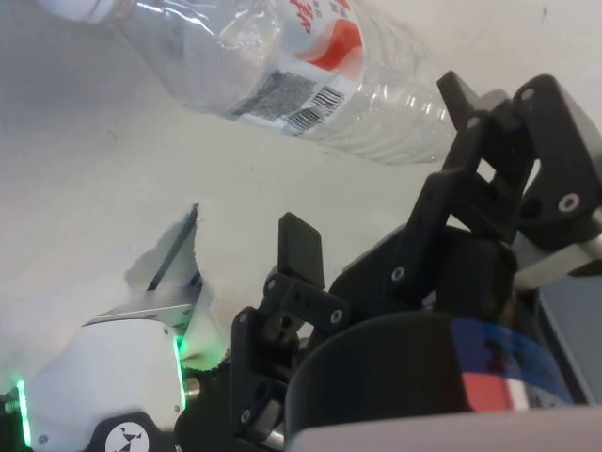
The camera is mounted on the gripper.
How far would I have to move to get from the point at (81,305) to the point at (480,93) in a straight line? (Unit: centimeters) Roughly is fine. 36cm
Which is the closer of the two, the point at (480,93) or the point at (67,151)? The point at (67,151)
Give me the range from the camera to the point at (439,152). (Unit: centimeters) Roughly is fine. 33cm
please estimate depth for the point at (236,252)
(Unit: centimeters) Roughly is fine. 52cm
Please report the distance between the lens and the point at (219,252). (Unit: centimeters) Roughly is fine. 50cm
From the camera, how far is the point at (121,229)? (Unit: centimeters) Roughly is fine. 42cm
